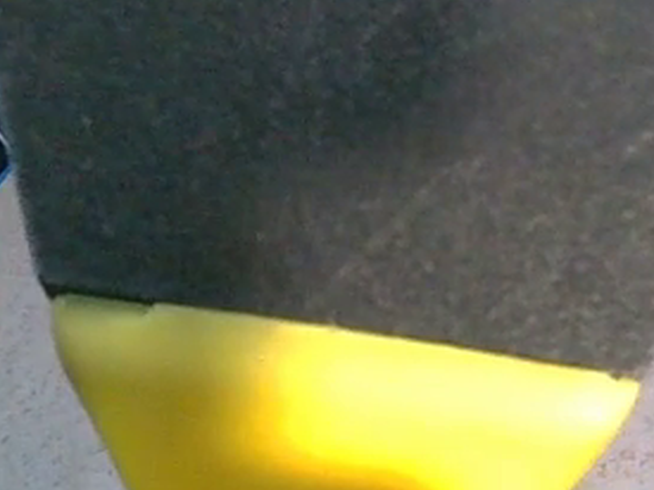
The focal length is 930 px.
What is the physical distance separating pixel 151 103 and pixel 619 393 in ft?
0.10

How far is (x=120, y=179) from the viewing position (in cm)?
5.2

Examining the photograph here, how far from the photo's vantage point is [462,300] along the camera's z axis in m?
0.05

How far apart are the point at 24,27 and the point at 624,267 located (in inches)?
1.34

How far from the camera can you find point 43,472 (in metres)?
0.39

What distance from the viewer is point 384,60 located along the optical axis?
46 mm

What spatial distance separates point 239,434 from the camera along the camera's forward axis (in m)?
0.06

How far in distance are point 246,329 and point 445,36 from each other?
0.02m

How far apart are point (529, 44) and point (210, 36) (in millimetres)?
16

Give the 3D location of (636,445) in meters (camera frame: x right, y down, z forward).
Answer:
(0.091, 0.059, 0.263)

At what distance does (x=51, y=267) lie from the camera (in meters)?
0.06

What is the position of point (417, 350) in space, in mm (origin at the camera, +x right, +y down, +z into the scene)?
(5, 6, 52)

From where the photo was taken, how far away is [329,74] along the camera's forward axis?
47mm

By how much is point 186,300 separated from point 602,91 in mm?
26

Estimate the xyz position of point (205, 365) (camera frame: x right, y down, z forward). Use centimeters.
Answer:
(-0.7, 0.7, 5.3)

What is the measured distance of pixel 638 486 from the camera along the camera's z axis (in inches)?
9.98

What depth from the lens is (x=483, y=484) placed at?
0.182ft
